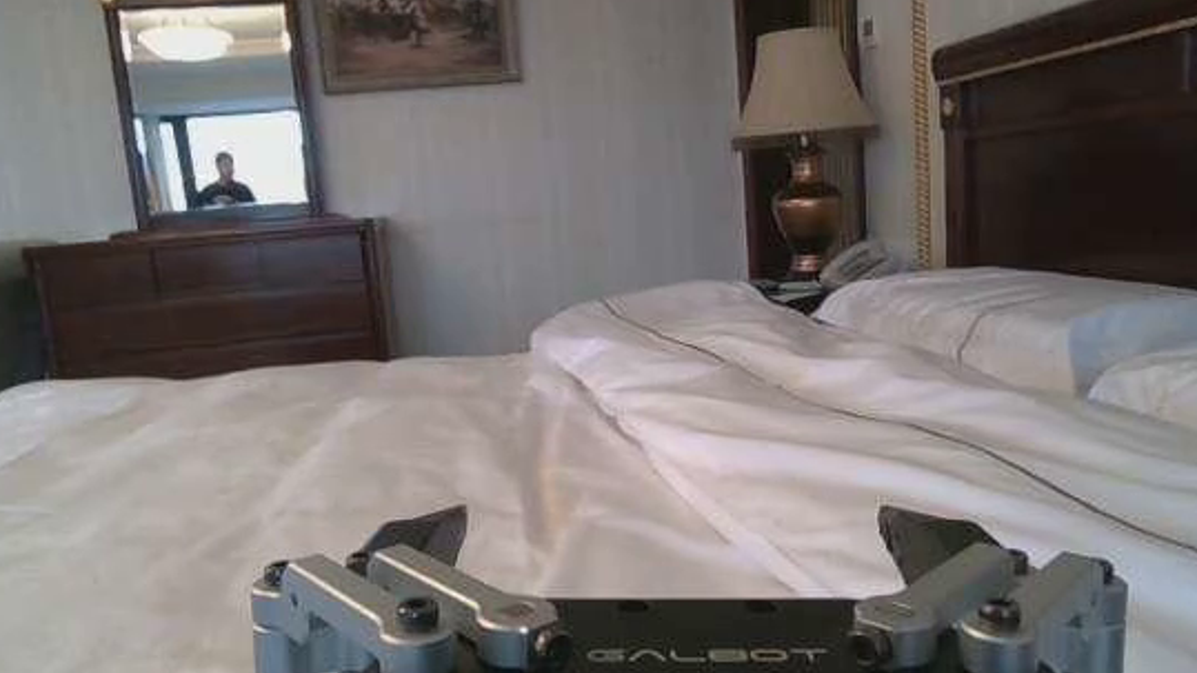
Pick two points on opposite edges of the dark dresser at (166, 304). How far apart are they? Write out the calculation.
Physical size ≈ 115.1 cm
Opposite edges: (43, 315), (384, 286)
Apparent size = √((384 - 43)² + (315 - 286)²) = 342 px
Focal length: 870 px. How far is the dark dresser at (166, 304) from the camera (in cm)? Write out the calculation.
Distance from the camera = focal length · physical size / apparent size = 870 · 115.1 / 342 = 292.8 cm
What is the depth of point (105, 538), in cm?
82.7
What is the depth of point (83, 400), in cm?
145.4
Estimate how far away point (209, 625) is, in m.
0.66
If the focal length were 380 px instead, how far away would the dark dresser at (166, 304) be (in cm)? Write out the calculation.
Distance from the camera = focal length · physical size / apparent size = 380 · 115.1 / 342 = 127.9 cm
